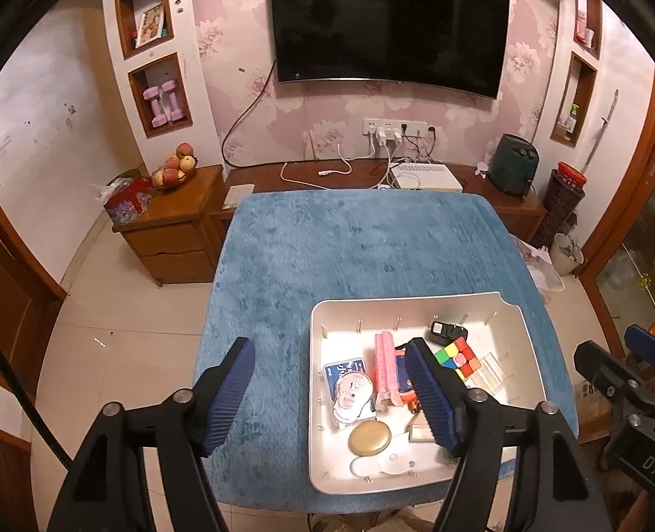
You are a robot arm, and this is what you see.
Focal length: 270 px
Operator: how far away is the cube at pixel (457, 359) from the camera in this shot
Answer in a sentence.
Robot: In this image, the depth of the cube at pixel (457, 359) is roughly 313 mm.
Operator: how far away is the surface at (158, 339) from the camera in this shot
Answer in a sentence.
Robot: In this image, the depth of the surface at (158, 339) is roughly 1079 mm.
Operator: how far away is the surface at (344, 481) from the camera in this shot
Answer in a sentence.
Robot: In this image, the depth of the surface at (344, 481) is roughly 256 mm.
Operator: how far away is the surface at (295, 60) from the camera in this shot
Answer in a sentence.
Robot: In this image, the depth of the surface at (295, 60) is roughly 870 mm.
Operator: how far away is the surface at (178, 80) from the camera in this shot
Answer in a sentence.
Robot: In this image, the depth of the surface at (178, 80) is roughly 830 mm.
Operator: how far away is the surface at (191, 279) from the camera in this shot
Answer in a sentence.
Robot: In this image, the depth of the surface at (191, 279) is roughly 1253 mm.
